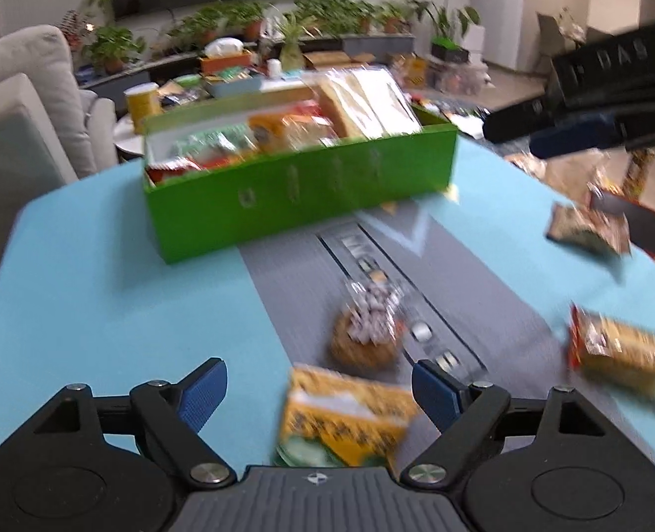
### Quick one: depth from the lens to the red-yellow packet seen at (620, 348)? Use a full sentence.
In camera coordinates, the red-yellow packet seen at (620, 348) has a depth of 0.175 meters.

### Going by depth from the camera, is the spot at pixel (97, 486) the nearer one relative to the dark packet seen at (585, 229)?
Yes.

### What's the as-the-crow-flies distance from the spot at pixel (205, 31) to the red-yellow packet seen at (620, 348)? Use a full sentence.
The vector from the spot at pixel (205, 31) to the red-yellow packet seen at (620, 348) has a length of 2.426 meters.

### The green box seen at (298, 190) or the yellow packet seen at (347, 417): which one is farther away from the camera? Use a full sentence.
In terms of distance to the camera, between the green box seen at (298, 190) and the yellow packet seen at (347, 417) the larger belongs to the green box.

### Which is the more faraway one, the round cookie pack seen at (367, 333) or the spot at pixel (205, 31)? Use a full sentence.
In this photo, of the round cookie pack seen at (367, 333) and the spot at pixel (205, 31), the more distant one is the spot at pixel (205, 31).

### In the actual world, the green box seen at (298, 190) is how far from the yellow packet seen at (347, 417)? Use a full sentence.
The green box seen at (298, 190) and the yellow packet seen at (347, 417) are 0.179 meters apart.

